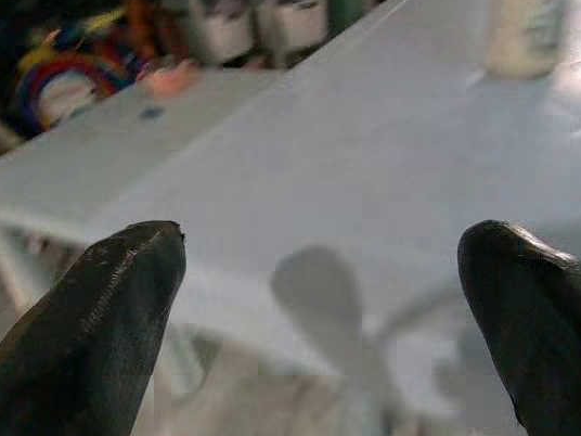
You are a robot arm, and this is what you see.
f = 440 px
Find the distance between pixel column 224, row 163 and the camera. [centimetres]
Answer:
About 25.3 cm.
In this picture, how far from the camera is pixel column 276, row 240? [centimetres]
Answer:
About 18.6 cm.
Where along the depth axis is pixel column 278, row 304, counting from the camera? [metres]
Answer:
About 0.160 m.
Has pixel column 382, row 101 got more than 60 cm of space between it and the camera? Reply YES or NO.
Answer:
NO.
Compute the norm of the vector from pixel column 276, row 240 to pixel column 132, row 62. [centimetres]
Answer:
About 132.1 cm.
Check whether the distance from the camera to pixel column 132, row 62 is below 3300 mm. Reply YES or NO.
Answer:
YES.
